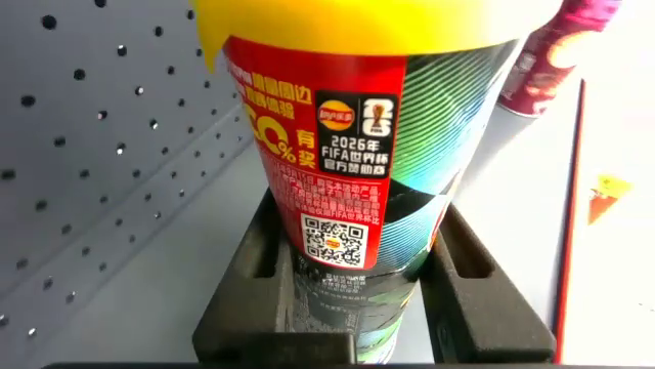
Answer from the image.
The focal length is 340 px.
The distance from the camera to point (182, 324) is 21.4 cm.
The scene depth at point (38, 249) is 17.3 cm.
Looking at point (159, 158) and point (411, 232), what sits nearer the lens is point (411, 232).
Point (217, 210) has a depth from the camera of 27.1 cm.
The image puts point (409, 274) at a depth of 8.7 cm.
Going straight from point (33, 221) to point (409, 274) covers 18.8 cm.
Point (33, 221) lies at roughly 16.6 cm from the camera.
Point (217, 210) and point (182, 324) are 9.1 cm apart.
